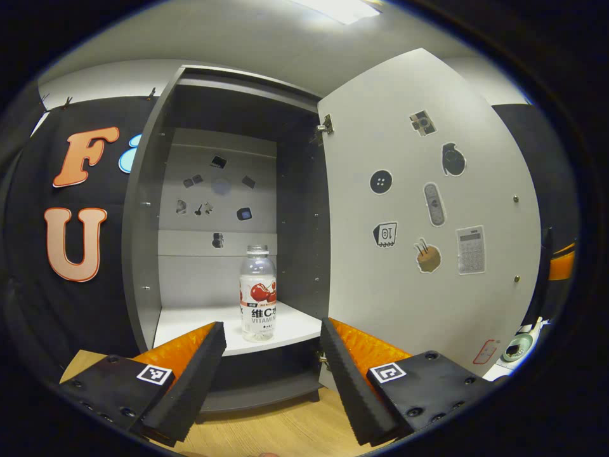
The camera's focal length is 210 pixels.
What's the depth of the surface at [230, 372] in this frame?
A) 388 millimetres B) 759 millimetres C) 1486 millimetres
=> A) 388 millimetres
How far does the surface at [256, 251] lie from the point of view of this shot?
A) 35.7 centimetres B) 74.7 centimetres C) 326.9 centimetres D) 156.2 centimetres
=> A) 35.7 centimetres
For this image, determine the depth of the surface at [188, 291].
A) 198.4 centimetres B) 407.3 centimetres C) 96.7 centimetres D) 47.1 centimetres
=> D) 47.1 centimetres
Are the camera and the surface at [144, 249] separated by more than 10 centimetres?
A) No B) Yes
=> B) Yes
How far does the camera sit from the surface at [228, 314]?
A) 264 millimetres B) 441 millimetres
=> B) 441 millimetres
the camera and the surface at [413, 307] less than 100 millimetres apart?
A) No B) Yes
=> A) No
